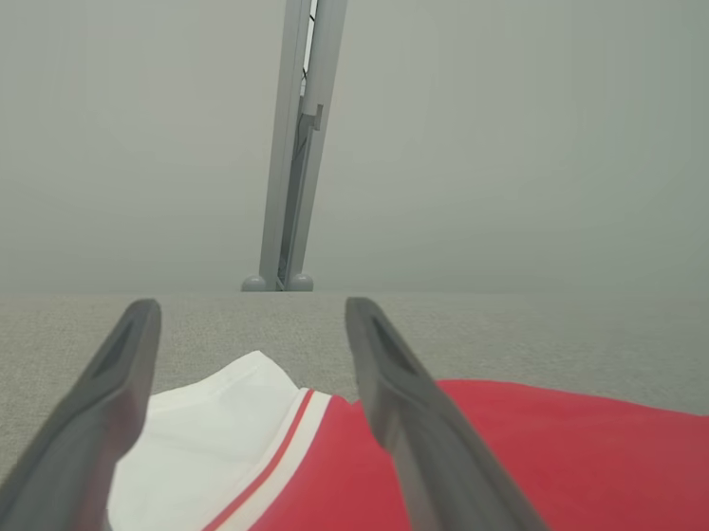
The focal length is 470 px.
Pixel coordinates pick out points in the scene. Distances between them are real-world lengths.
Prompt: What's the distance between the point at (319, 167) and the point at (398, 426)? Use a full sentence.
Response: The estimated distance from the point at (398, 426) to the point at (319, 167) is 637 millimetres.

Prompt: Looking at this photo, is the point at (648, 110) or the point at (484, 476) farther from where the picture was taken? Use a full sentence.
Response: Out of the point at (648, 110) and the point at (484, 476), the one further from the camera is the point at (648, 110).

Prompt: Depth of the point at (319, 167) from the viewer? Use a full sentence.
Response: Relative to the camera, the point at (319, 167) sits at a depth of 692 millimetres.

